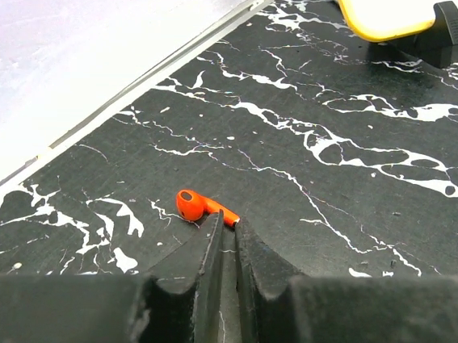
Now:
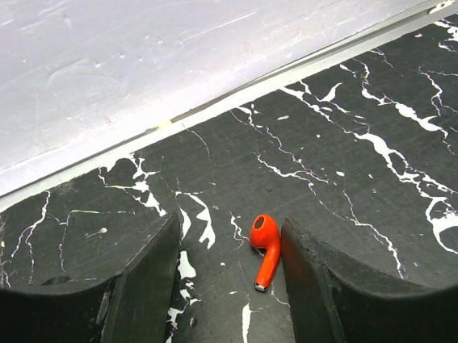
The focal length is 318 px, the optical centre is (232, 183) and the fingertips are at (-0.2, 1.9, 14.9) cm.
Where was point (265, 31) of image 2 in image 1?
[121, 38]
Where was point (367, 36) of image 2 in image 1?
[210, 34]
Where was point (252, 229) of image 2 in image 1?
[180, 203]
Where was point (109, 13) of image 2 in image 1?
out of view
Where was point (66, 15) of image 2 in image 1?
out of view
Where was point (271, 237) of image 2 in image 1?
[200, 203]
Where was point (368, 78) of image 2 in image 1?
[224, 62]
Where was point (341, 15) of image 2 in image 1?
[184, 18]
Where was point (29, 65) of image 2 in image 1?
out of view
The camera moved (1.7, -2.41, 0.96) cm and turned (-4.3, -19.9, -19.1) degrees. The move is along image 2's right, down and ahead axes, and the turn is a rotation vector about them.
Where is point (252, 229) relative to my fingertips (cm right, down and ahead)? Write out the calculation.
Match in image 1: (180, 203)
Lens distortion: small
Corrected for the turn = (180, 203) rotated by (4.3, 19.9, 19.1) degrees = (290, 180)
Parallax in y = 180 - 229 = -49 px
Pixels from centre = 180 - 183 = -3 px
Depth = (focal length × move down - pixels from centre × move ahead) / parallax = (318 × (-2.41) - (-3) × 0.96) / (-49) = (-766.38 - (-2.88)) / (-49) = -763.5 / (-49) = 15.6 cm
Right of the camera = (x - centre x) × depth / focal length = (252 - 232) × 15.6 / 318 = 1.0 cm
Down from the camera = (y - centre y) × depth / focal length = (229 - 183) × 15.6 / 318 = 2.3 cm
From the fingertips = (right, down, depth) - fingertips = (1.0, 2.3, 15.6) - (-0.2, 1.9, 14.9) = (1.2, 0.4, 0.7) cm
Between the fingers? yes
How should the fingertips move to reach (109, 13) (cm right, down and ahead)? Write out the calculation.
Match in image 1: out of view, so can't triangulate
Depth by eye ≈ 17.3 cm
Right of the camera ≈ -6.8 cm
Down from the camera ≈ -9.4 cm
From the fingertips = (right, down, depth) - fingertips = (-6.8, -9.4, 17.3) - (-0.2, 1.9, 14.9) = (-6.6, -11.3, 2.4) cm
Between the fingers? no
